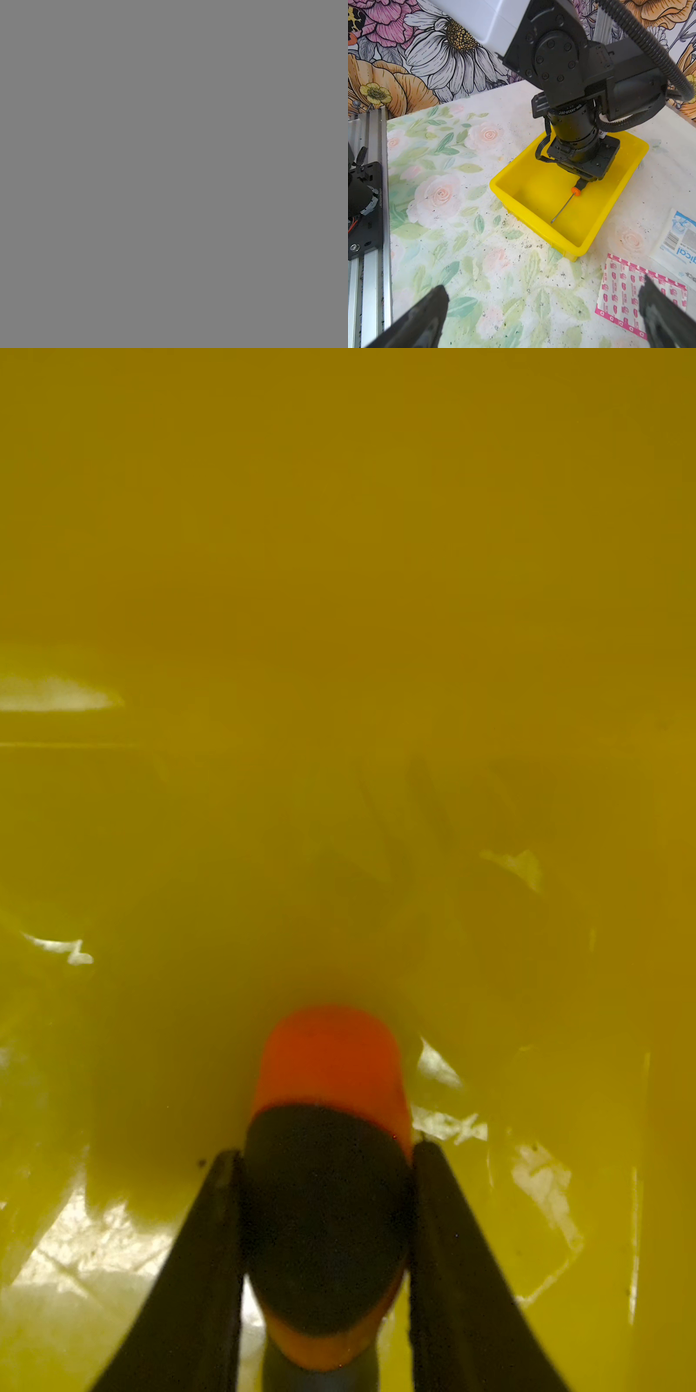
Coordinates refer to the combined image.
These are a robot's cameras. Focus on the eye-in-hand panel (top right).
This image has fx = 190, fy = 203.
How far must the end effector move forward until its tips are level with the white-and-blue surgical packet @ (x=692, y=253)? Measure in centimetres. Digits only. 17.0
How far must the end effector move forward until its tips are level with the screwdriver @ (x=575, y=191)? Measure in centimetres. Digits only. 26.2
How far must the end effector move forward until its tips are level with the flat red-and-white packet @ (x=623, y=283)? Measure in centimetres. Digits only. 13.9
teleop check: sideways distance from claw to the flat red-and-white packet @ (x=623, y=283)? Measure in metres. 0.125 to the right
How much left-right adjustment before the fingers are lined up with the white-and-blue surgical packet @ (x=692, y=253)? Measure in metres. 0.246 to the right
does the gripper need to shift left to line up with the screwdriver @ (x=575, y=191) No
